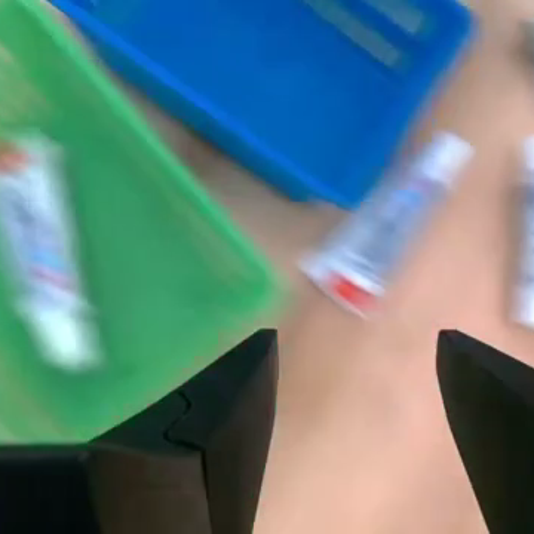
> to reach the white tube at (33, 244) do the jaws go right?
no
